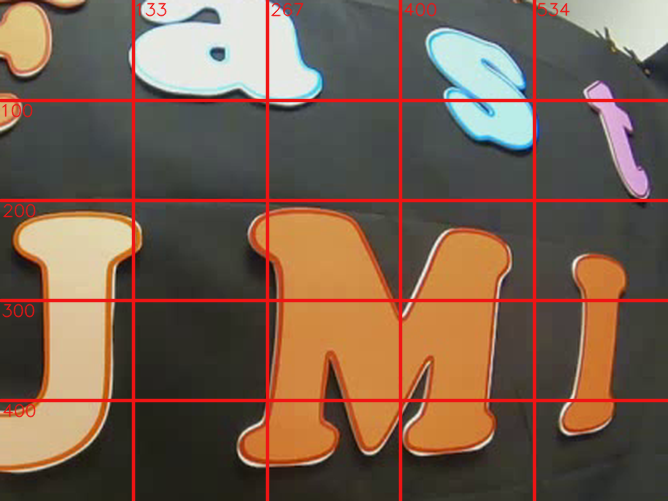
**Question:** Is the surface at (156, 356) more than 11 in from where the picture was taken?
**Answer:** Yes

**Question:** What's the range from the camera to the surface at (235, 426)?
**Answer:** 19.1 in

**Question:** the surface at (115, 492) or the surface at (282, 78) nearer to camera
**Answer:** The surface at (115, 492)

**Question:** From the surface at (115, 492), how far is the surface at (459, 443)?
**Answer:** 17.1 in

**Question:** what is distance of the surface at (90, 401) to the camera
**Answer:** 16.2 in

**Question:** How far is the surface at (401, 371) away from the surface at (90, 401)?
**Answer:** 13.7 in

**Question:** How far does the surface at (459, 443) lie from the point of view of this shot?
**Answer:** 24.5 in

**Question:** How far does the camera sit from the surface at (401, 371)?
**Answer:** 23.0 in

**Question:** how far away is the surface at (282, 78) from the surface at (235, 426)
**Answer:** 18.3 in

